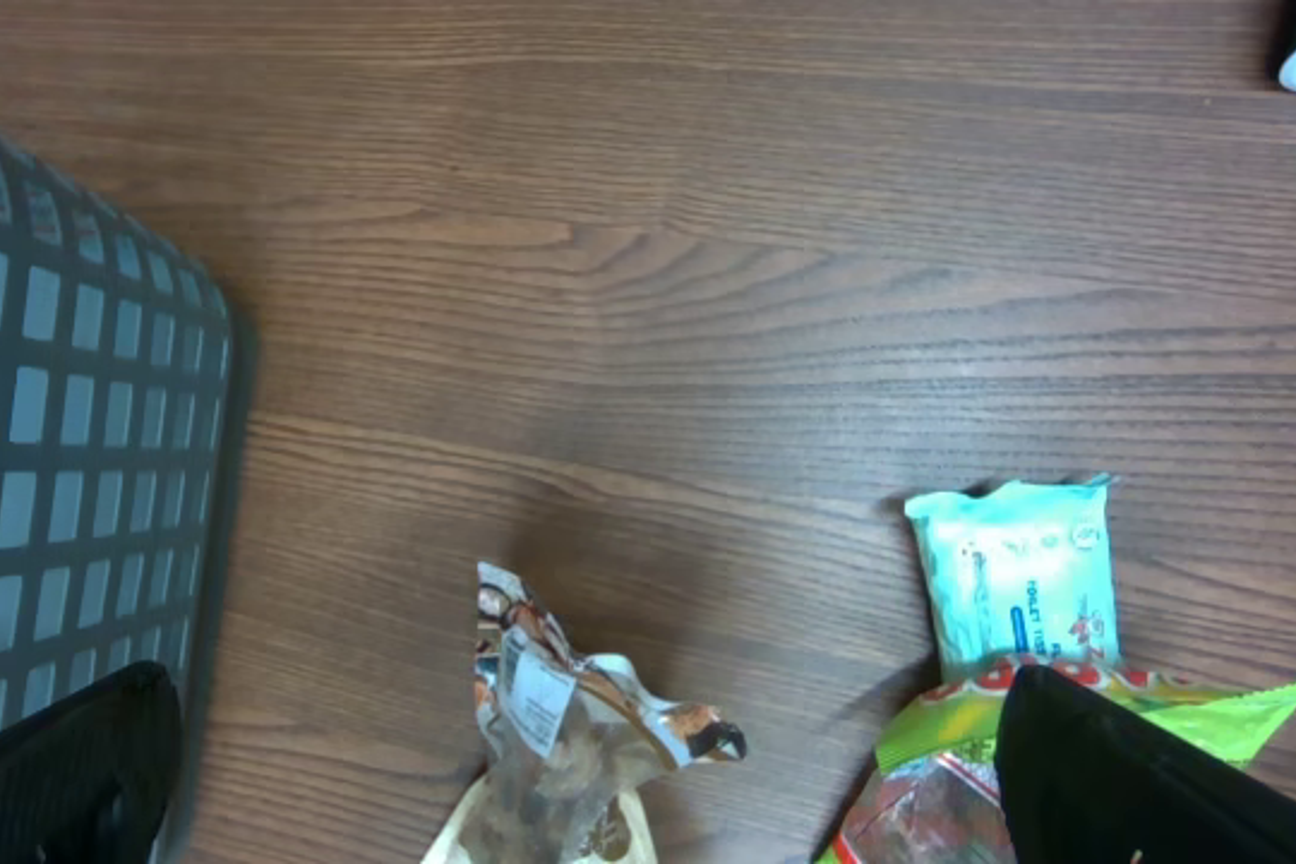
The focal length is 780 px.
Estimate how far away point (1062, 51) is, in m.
0.365
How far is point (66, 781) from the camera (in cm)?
7.1
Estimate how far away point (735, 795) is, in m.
0.373
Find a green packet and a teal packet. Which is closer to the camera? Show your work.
Green packet: at (1222, 718), depth ~ 26.6 cm
Teal packet: at (1014, 541), depth ~ 32.4 cm
Comparison: 26.6 < 32.4
Closer to the camera: green packet
